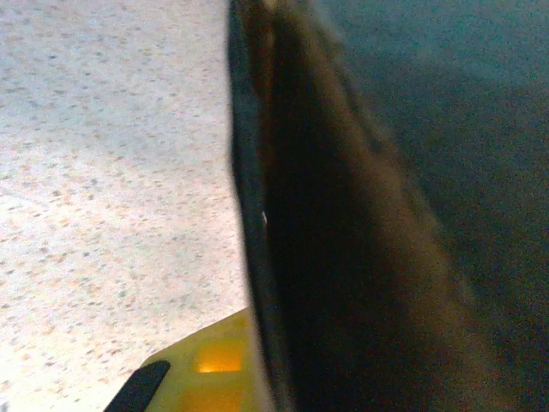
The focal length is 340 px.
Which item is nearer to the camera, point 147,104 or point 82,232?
point 82,232

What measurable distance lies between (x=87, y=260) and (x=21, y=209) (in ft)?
0.17

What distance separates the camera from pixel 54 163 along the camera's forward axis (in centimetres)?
22.2

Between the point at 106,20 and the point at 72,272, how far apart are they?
20.5cm

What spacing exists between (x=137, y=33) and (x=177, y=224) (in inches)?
6.87

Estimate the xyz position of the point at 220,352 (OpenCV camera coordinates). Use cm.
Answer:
(-1.2, 3.1, 7.0)

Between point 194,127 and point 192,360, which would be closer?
point 192,360

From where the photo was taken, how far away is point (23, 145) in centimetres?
21.0

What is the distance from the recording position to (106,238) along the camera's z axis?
0.790 feet

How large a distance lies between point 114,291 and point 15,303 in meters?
0.06

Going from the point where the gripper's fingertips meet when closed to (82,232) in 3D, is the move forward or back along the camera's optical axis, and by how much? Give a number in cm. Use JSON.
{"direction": "forward", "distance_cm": 13.5}

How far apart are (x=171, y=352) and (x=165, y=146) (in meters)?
0.26

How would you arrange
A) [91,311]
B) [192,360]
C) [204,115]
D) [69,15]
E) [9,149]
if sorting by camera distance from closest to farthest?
[192,360], [9,149], [91,311], [69,15], [204,115]

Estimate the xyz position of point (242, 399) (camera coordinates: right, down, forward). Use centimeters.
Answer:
(-0.6, 3.4, 5.8)

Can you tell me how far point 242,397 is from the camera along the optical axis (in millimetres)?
58

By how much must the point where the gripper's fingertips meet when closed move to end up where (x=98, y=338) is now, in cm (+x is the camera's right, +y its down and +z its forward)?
(-12.0, 5.6, 13.1)

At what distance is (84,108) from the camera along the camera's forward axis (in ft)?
0.80

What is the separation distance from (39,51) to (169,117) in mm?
106

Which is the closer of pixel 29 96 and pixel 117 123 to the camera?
pixel 29 96

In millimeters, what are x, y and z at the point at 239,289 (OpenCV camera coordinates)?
(-35, 85, 337)

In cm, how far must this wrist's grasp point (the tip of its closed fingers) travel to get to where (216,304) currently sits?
23.2

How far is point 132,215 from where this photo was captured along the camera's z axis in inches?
10.25

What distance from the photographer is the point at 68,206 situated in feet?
0.73

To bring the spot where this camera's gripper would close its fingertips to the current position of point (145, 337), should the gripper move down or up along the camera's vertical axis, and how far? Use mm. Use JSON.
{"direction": "down", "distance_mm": 65}

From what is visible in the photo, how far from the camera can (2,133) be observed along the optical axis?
20.2 cm

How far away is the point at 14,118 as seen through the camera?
20.9cm

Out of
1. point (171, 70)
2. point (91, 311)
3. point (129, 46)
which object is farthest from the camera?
point (171, 70)
